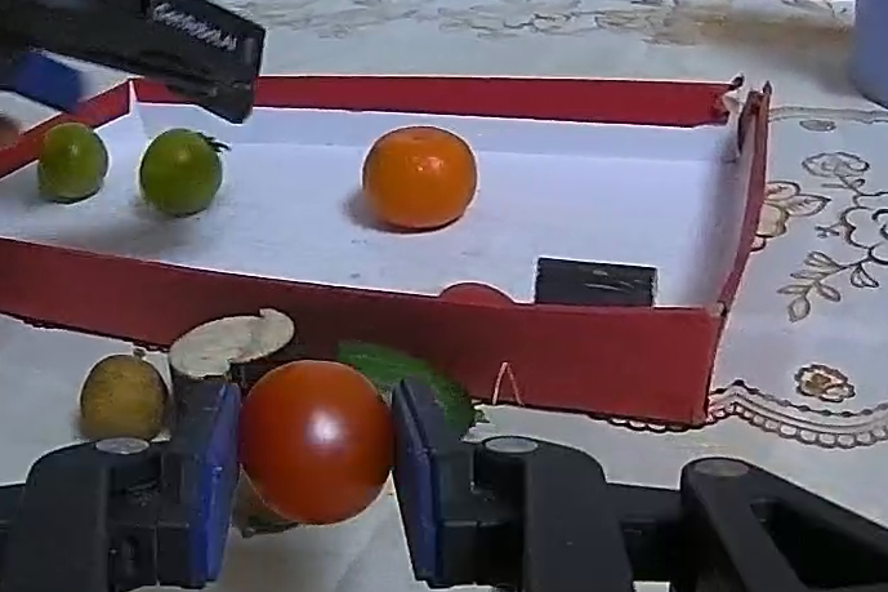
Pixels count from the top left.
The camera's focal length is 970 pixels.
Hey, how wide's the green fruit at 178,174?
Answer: 0.034 m
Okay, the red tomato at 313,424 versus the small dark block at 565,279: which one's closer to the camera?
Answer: the red tomato
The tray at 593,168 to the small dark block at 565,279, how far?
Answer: 0.160 m
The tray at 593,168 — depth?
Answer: 0.399 m
